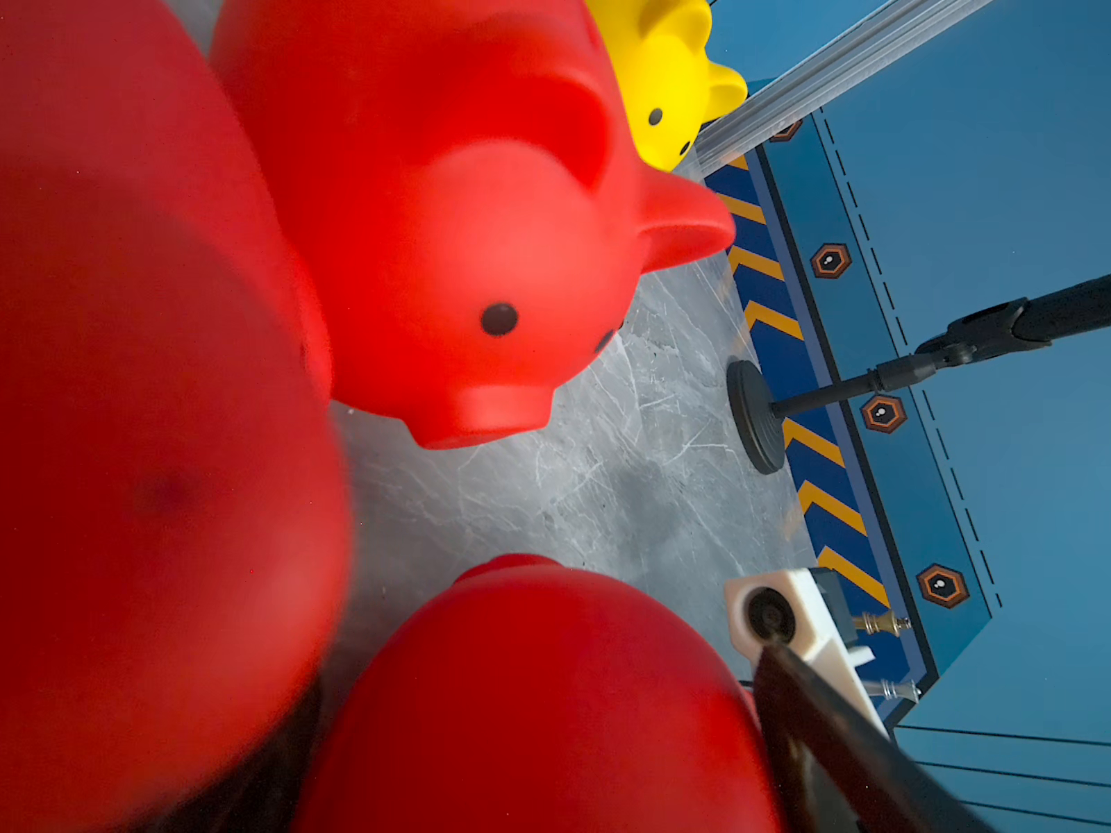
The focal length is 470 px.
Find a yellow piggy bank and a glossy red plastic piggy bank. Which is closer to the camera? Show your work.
Yellow piggy bank: at (677, 91), depth ≈ 22.6 cm
Glossy red plastic piggy bank: at (543, 707), depth ≈ 7.2 cm
Compare the depths: 7.2 < 22.6
Answer: glossy red plastic piggy bank
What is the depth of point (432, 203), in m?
0.079
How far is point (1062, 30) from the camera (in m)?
0.491
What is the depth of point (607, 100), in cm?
7.5
